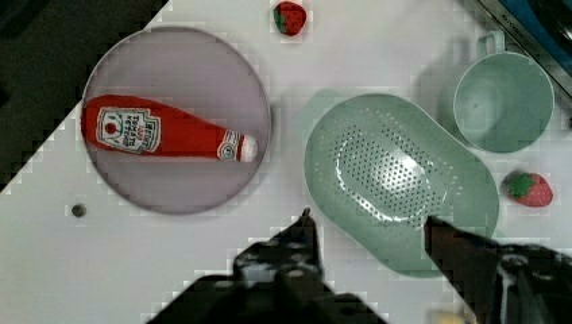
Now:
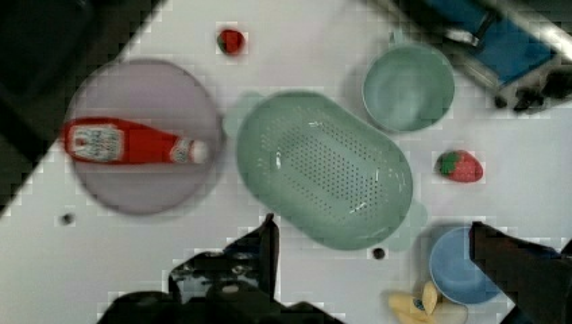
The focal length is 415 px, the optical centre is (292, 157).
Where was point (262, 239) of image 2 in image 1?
on the gripper
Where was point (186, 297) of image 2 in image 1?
on the gripper
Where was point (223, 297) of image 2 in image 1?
on the gripper
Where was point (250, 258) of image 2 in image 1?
on the gripper
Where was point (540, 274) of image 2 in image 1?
on the gripper
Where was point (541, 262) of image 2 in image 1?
on the gripper
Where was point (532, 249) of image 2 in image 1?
on the gripper
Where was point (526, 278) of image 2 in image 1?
on the gripper
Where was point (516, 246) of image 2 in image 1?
on the gripper
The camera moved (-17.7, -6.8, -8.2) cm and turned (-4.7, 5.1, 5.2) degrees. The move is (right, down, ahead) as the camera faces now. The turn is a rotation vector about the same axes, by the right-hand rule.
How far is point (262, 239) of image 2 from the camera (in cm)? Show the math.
Same point in image 1: it moves with the camera, so can't triangulate
Depth ~ 13.5 cm
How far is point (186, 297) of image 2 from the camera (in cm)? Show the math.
Same point in image 1: it moves with the camera, so can't triangulate
Depth ~ 10.4 cm
